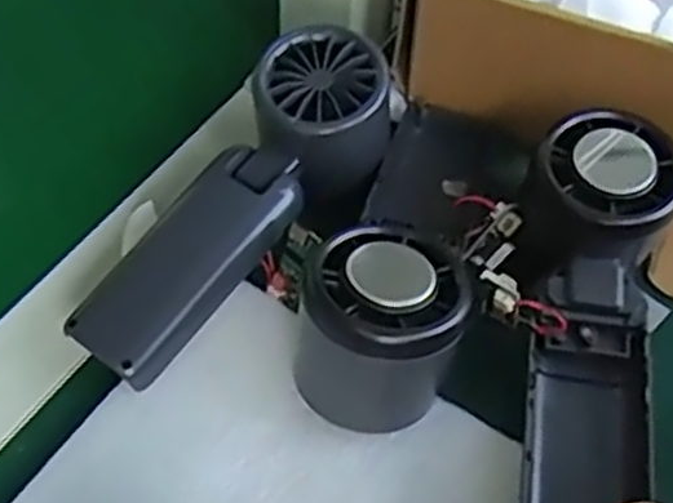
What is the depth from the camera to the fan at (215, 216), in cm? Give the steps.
Edges: (370, 41), (120, 378)
Real span across the view ≈ 16.8 cm
Apparent span = √((370 - 120)² + (378 - 41)²) = 420 px
Focal length ≈ 890 px
Depth = focal length × real span / apparent span = 890 × 16.8 / 420 = 35.6 cm
